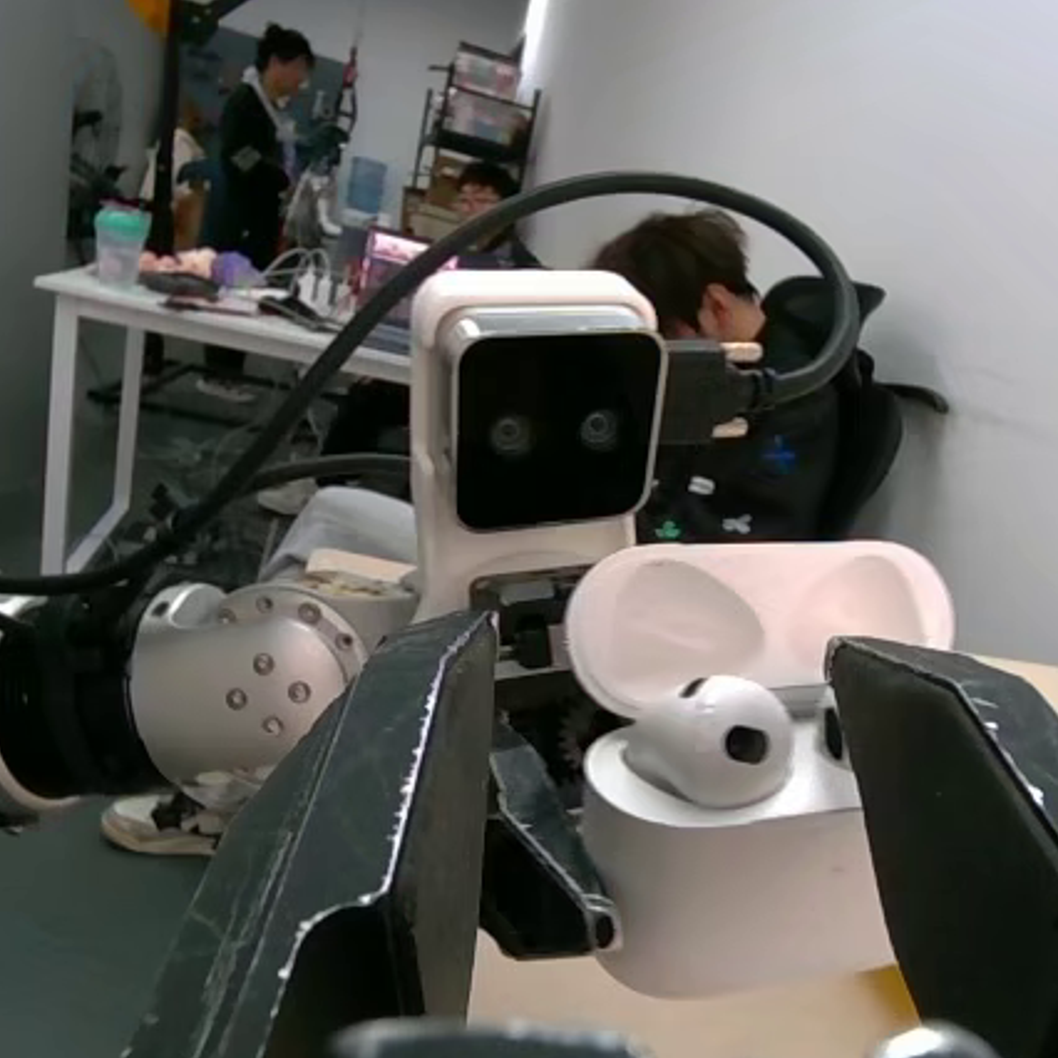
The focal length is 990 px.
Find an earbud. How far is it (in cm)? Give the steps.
Position in the image: (711, 743)
Opposite edges: (654, 708), (787, 775)
Size in pixels = √((787 - 654)² + (775 - 708)²) = 149 px
True size ≈ 1.7 cm
Depth = focal length × true size / size in pixels = 990 × 1.7 / 149 = 11.3 cm
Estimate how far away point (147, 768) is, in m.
0.262
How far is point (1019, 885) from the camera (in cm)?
6.6
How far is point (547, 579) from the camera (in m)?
0.192
